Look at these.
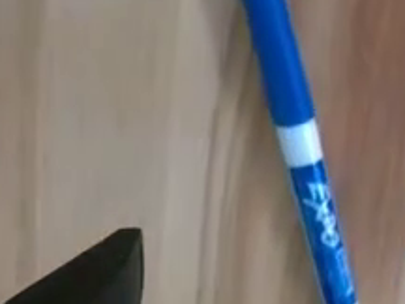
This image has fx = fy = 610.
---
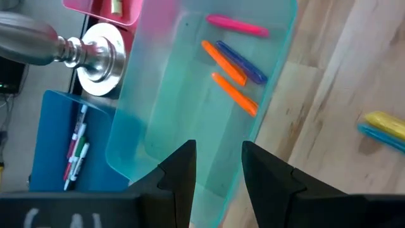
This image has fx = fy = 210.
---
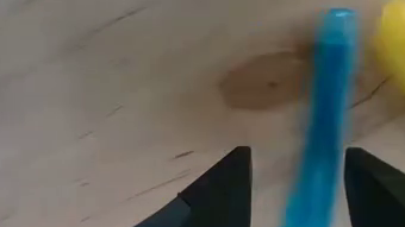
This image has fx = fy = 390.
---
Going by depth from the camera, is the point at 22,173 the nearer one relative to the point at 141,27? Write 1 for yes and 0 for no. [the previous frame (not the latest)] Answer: 0
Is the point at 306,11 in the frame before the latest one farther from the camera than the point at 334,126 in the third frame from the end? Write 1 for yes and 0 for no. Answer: 1
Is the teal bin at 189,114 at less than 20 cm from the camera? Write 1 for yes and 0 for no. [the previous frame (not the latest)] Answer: 0
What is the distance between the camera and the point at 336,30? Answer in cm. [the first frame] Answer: 16.4
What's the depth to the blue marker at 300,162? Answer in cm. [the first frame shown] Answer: 16.6
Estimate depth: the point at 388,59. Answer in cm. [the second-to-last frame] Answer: 20.1
